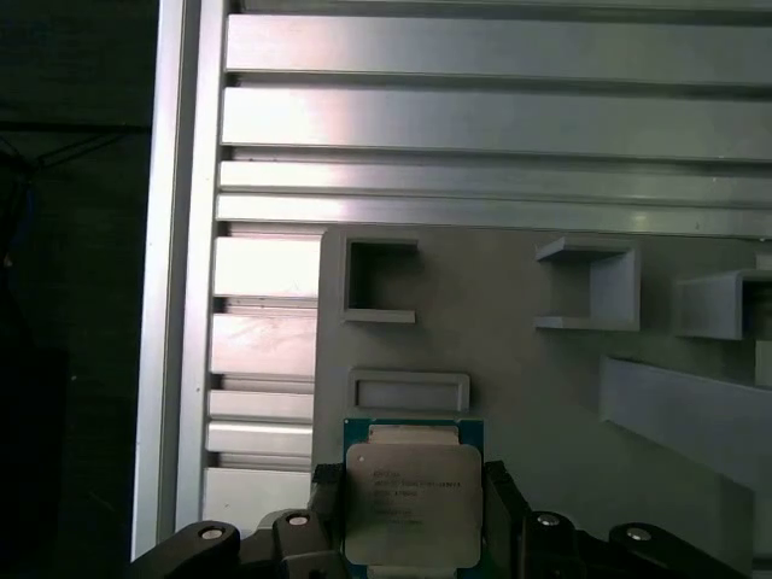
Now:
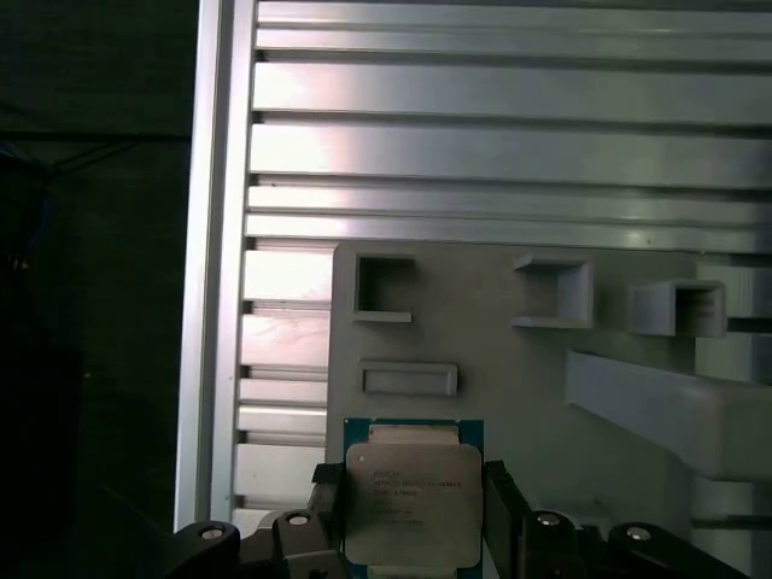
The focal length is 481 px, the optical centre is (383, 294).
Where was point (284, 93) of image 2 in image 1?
[262, 50]
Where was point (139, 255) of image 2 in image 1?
[128, 252]
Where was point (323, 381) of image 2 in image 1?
[309, 393]
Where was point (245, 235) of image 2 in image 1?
[216, 220]
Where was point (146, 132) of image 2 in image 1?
[135, 124]
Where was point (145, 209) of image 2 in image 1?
[134, 204]
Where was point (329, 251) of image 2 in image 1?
[317, 238]
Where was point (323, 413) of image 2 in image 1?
[308, 430]
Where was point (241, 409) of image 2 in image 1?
[212, 426]
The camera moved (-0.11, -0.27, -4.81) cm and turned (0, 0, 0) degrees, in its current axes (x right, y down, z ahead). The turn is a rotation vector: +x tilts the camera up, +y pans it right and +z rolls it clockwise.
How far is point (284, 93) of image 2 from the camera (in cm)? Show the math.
Same point in image 1: (262, 50)
Lens distortion: small
Without the rotation = (262, 50) rotated by (0, 0, 0) degrees = (262, 50)
Disparity in y = 50 - 93 = -43 px
Pixels from centre = 50 - 294 = -244 px
Depth = (focal length × move down - pixels from centre × move ahead) / disparity = (481 × (-0.27) - (-244) × (-4.81)) / (-43) = (-129.87 - 1173.64) / (-43) = -1303.51 / (-43) = 30.3 cm
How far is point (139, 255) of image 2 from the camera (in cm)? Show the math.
Same point in image 1: (128, 252)
Lens distortion: small
Without the rotation = (128, 252) rotated by (0, 0, 0) degrees = (128, 252)
Disparity in x = 128 - 139 = -11 px
Pixels from centre = 128 - 383 = -255 px
Depth = (focal length × move right - pixels from centre × move ahead) / disparity = (481 × (-0.11) - (-255) × (-4.81)) / (-11) = (-52.91 - 1226.55) / (-11) = -1279.46 / (-11) = 116.3 cm
